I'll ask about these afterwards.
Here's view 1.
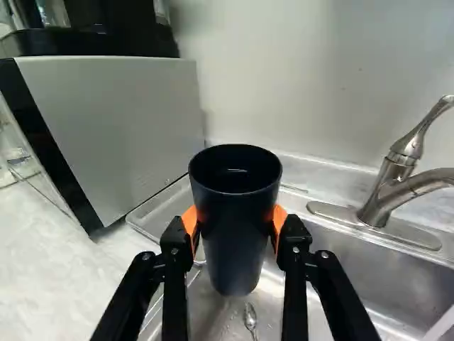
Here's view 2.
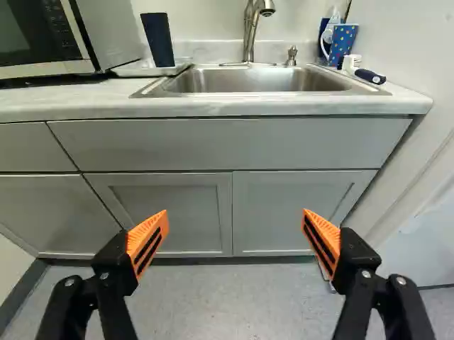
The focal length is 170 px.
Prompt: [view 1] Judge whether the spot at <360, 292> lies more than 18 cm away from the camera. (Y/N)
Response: Y

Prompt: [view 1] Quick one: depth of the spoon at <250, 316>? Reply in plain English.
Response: Depth: 39.5 cm.

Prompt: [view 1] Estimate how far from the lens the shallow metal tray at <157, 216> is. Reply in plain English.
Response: Approximately 40.8 cm.

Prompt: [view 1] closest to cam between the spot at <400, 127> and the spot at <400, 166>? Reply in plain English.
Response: The spot at <400, 166> is nearer the lens.

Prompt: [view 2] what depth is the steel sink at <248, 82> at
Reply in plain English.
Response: 74.8 cm.

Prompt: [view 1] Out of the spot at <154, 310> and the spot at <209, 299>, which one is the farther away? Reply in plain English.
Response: That would be the spot at <209, 299>.

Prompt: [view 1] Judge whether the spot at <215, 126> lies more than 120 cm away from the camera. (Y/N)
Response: N

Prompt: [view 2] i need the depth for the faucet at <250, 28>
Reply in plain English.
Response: I'd estimate 69.6 cm.

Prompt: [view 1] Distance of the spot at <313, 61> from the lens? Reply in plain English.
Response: Maybe 37.9 cm.

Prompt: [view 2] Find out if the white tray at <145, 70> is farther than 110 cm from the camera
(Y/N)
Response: N

